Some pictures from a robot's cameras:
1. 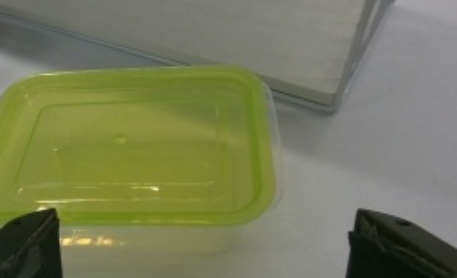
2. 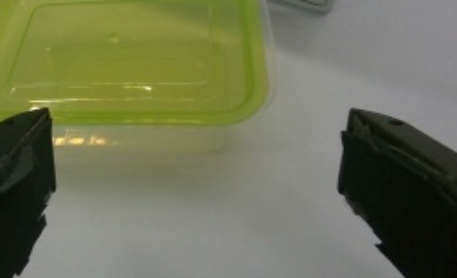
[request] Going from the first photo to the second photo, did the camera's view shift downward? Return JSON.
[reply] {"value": "yes"}
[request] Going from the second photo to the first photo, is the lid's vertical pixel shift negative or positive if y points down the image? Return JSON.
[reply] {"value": "positive"}
